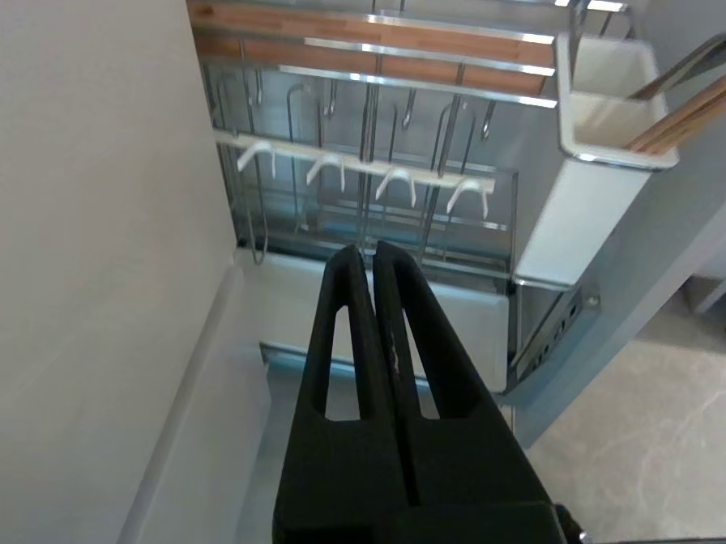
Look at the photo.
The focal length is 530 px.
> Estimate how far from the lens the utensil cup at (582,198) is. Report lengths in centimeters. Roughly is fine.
43 centimeters
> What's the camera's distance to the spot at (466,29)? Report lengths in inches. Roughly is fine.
19 inches
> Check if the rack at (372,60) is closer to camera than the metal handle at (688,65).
no
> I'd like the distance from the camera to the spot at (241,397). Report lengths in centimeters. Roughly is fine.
60 centimeters
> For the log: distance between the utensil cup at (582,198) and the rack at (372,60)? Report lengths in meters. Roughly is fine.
0.22 meters
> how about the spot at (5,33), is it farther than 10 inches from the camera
no
